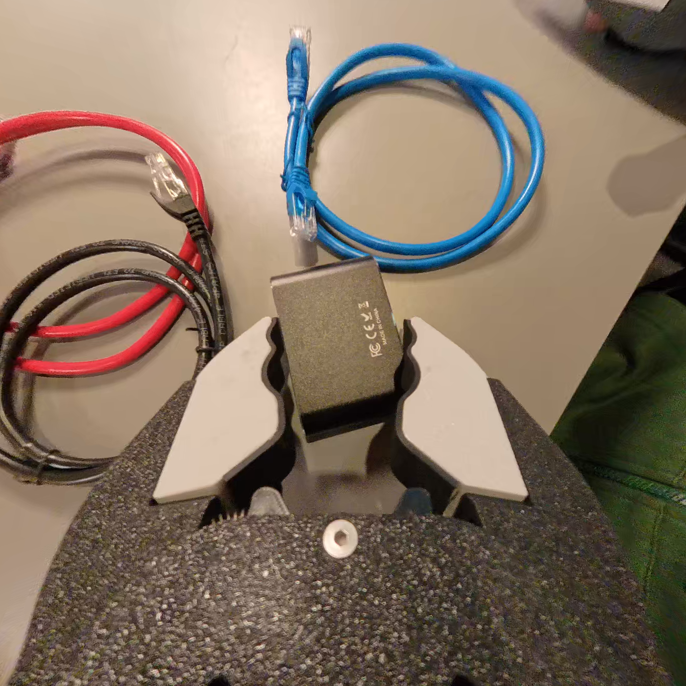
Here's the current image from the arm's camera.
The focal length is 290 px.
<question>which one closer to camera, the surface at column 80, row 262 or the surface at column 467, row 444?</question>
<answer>surface at column 467, row 444</answer>
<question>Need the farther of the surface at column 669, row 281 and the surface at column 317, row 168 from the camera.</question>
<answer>surface at column 669, row 281</answer>
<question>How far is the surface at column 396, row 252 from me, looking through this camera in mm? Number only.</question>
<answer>153</answer>
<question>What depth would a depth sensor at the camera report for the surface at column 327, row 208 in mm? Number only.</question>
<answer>166</answer>
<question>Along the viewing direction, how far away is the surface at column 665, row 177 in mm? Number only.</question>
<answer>170</answer>
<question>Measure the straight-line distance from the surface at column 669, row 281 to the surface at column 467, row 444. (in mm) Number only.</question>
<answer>366</answer>
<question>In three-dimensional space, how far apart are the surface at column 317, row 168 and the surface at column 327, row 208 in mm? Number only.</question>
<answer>27</answer>
